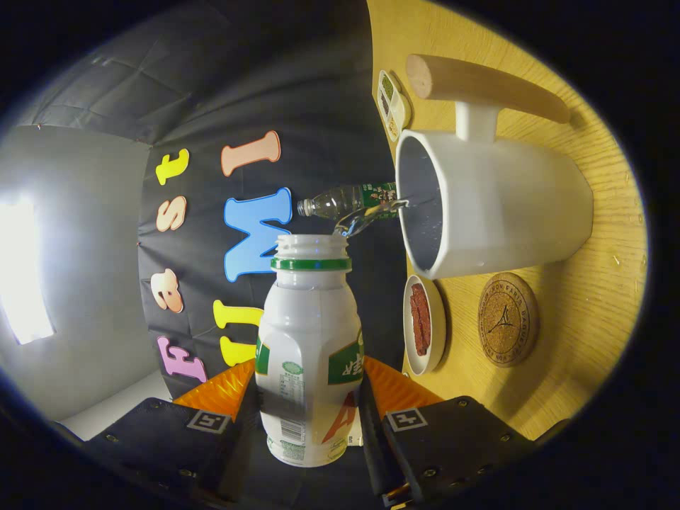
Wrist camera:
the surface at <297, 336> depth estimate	9 cm
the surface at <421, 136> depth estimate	9 cm
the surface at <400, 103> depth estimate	31 cm
